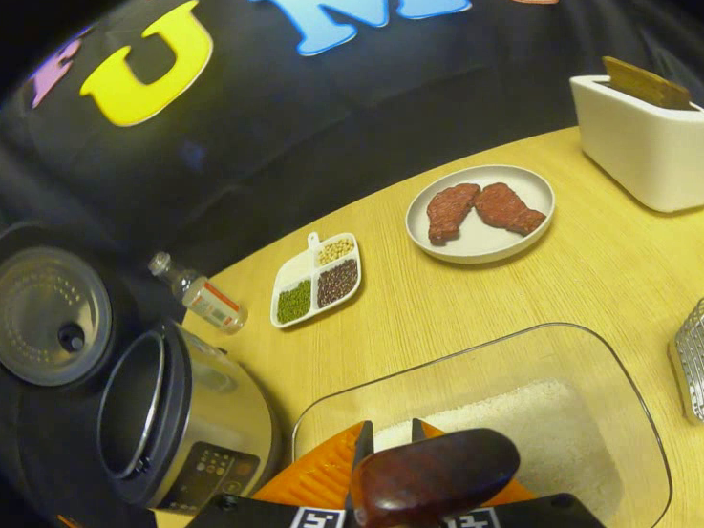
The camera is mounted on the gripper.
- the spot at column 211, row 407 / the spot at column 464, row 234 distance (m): 0.361
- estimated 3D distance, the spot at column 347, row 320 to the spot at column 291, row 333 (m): 0.095
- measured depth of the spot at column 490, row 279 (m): 0.309
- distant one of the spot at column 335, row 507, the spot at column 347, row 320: spot at column 347, row 320
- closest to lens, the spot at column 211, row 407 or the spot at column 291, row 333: spot at column 211, row 407
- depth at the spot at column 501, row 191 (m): 0.378
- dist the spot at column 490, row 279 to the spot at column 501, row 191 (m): 0.162
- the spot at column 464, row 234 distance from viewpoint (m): 0.371
